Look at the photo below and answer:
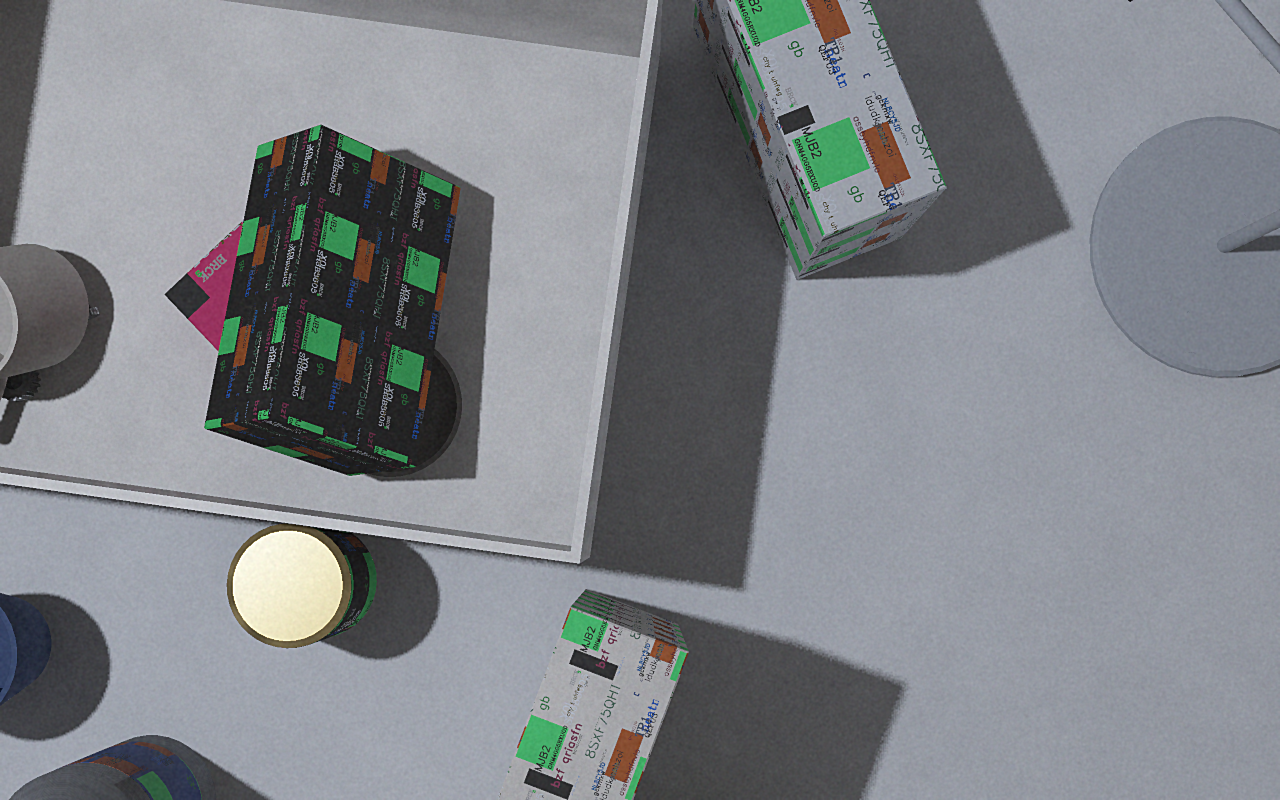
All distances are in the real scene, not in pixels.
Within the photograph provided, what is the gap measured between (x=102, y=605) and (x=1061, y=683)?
0.56 meters

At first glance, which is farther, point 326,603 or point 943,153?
point 943,153

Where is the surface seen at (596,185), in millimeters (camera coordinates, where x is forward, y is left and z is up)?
(1297, 26, 126)

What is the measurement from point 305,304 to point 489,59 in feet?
0.73

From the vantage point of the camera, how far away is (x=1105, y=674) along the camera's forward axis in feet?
4.21

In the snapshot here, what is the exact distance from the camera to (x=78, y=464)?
4.224 feet

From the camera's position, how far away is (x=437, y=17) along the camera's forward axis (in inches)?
49.92

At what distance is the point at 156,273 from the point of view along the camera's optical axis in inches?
50.93

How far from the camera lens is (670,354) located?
1294 mm

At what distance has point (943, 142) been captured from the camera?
1.30m

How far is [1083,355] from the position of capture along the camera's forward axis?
1.29 m

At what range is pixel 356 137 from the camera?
129.8 cm

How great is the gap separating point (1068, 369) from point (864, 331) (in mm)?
121

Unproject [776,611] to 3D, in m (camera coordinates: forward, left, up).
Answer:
(1.285, -0.079, -0.123)

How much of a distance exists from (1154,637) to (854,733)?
0.602ft

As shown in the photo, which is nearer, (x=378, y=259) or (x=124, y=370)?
(x=378, y=259)

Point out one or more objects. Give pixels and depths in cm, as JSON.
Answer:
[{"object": "box", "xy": [334, 304], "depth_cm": 117.7}]
